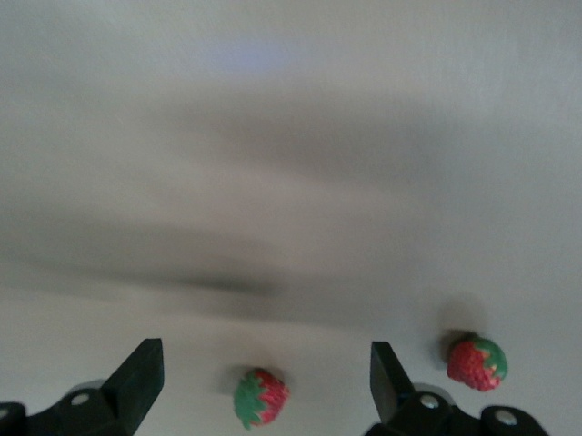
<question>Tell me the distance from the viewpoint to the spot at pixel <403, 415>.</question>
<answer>9.8 centimetres</answer>
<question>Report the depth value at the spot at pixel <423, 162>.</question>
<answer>18.1 centimetres</answer>
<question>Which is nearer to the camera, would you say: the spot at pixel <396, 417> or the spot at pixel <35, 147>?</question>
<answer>the spot at pixel <396, 417></answer>
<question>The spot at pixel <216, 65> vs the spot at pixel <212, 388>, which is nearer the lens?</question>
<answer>the spot at pixel <216, 65></answer>
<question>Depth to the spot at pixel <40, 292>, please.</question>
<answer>19.3 centimetres</answer>
